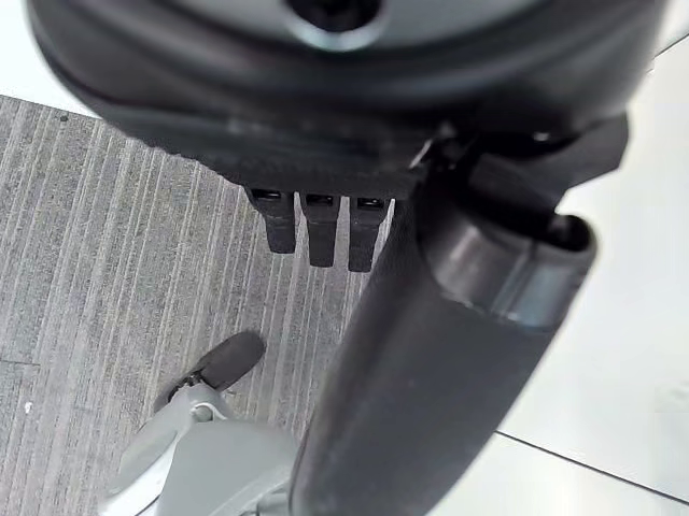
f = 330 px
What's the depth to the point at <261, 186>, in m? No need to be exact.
0.09 m
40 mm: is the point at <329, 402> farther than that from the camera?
Yep
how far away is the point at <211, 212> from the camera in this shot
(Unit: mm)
624 mm
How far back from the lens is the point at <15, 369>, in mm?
506 mm
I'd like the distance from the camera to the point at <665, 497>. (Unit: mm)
254 mm
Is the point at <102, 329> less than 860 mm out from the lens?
Yep
